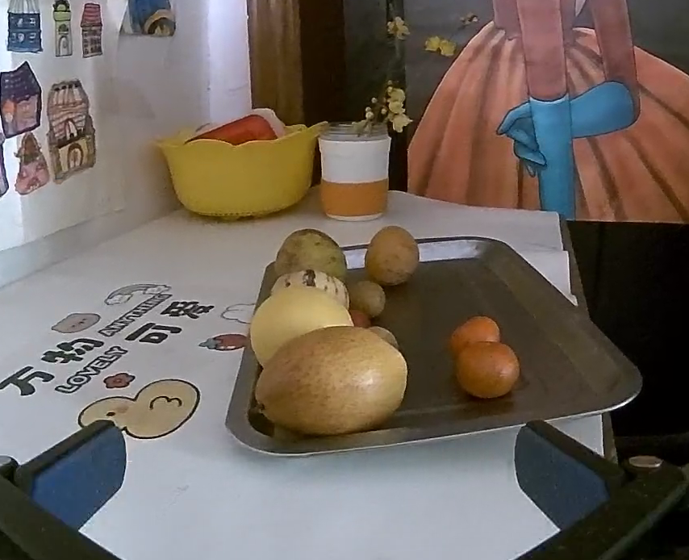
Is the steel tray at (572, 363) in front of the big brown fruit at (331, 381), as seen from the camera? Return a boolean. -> false
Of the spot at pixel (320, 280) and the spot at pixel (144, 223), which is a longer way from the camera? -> the spot at pixel (144, 223)
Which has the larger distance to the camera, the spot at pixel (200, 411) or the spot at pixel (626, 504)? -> the spot at pixel (200, 411)
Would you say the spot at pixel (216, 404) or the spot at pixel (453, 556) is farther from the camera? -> the spot at pixel (216, 404)
